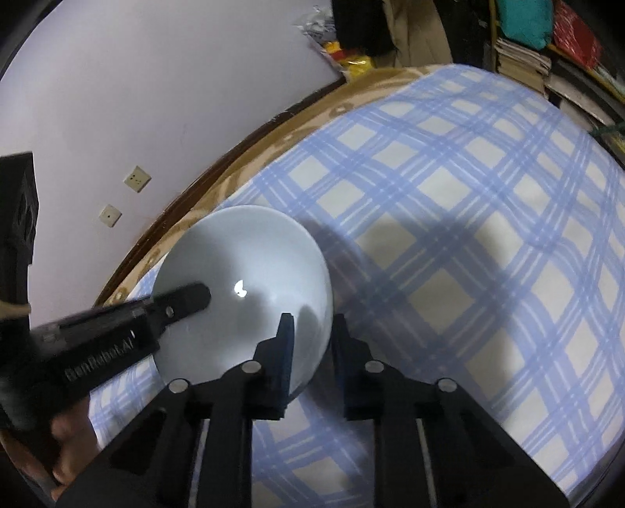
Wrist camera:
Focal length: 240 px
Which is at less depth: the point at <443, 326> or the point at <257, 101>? the point at <443, 326>
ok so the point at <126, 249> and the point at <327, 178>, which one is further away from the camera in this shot the point at <126, 249>
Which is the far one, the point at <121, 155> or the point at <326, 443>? the point at <121, 155>
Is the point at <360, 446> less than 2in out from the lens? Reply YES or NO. NO
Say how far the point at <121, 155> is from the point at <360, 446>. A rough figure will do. 40in
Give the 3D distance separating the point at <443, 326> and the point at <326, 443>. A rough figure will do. 4in
